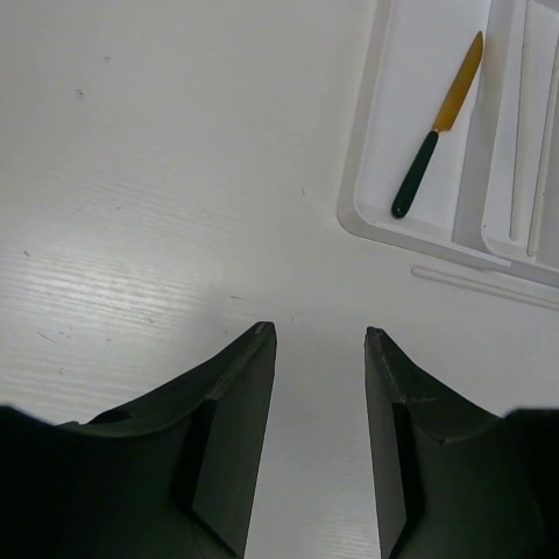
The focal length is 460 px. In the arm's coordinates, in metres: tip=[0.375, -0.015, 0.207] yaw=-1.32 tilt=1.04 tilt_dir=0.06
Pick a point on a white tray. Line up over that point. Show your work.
White tray: at (458, 218)
Where the gripper would land: (248, 338)
Error right in the picture ≈ 0.168 m
Error up in the picture ≈ 0.100 m
Picture right, in the arm's axes = (cos(yaw), sin(yaw)) = (cos(-1.32), sin(-1.32)) = (0.248, -0.969)
Picture up, in the arm's axes = (-sin(yaw), cos(yaw)) = (0.969, 0.248)
Move = error right * picture right + error up * picture up = 0.168 * (0.248, -0.969) + 0.100 * (0.969, 0.248) = (0.139, -0.138) m
Target = tip + move = (0.375, -0.015) + (0.139, -0.138) = (0.514, -0.153) m
Length of the move = sqrt(0.139^2 + (-0.138)^2) = 0.196 m
Lined up to begin with (within 0.02 m)? 0.196 >= 0.02, so no
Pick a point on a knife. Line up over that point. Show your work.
Knife: at (458, 92)
Where the gripper would land: (248, 338)
Error right in the picture ≈ 0.169 m
Error up in the picture ≈ 0.211 m
Picture right, in the arm's axes = (cos(yaw), sin(yaw)) = (cos(-1.32), sin(-1.32)) = (0.248, -0.969)
Picture up, in the arm's axes = (-sin(yaw), cos(yaw)) = (0.969, 0.248)
Move = error right * picture right + error up * picture up = 0.169 * (0.248, -0.969) + 0.211 * (0.969, 0.248) = (0.246, -0.111) m
Target = tip + move = (0.375, -0.015) + (0.246, -0.111) = (0.621, -0.126) m
Length of the move = sqrt(0.246^2 + (-0.111)^2) = 0.270 m
Lined up to begin with (within 0.02 m)? 0.270 >= 0.02, so no
